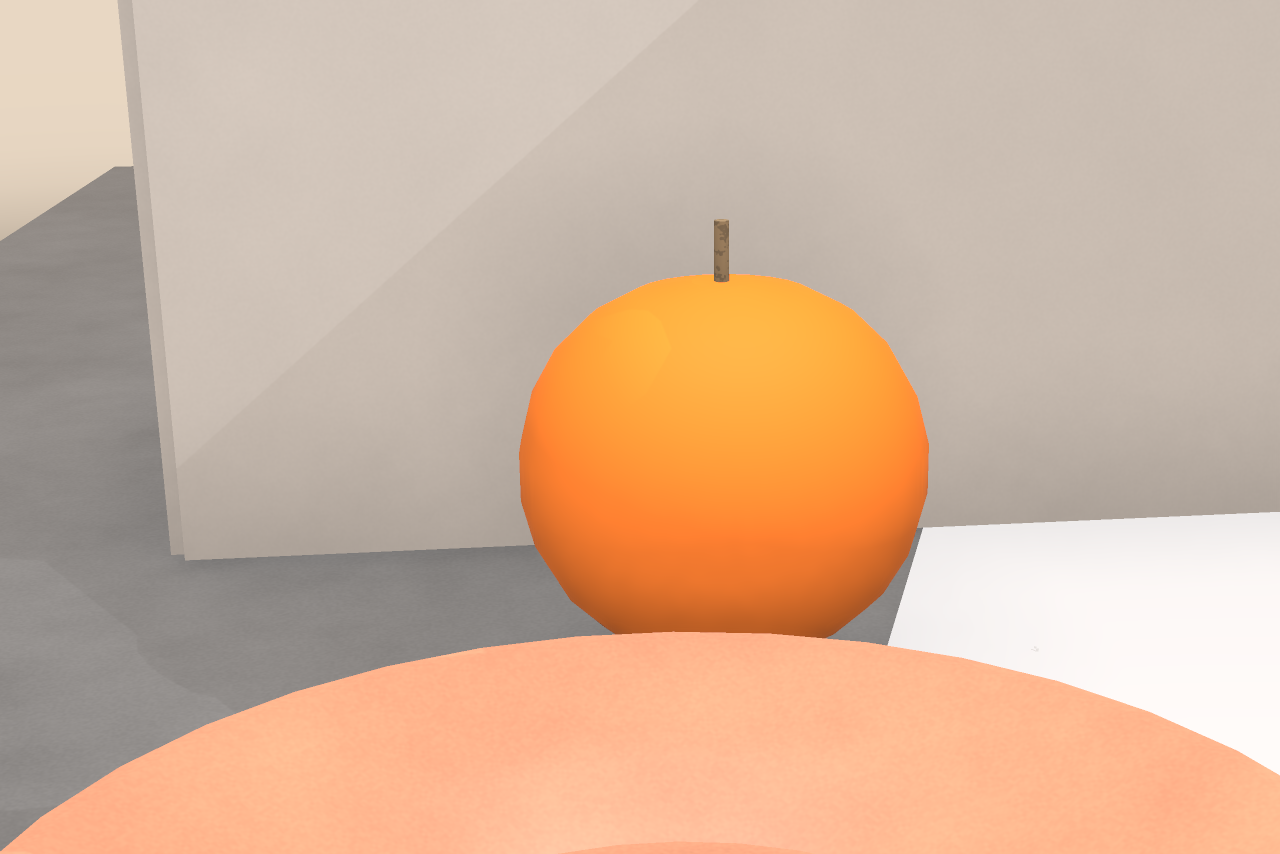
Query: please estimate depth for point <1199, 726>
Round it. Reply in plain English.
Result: 0.29 metres, roughly.
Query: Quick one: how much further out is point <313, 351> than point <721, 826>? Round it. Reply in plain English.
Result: 0.11 metres more distance.
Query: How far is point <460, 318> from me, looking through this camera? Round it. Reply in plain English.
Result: Approximately 0.36 metres.
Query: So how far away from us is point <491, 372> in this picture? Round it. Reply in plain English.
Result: About 0.36 metres from the camera.
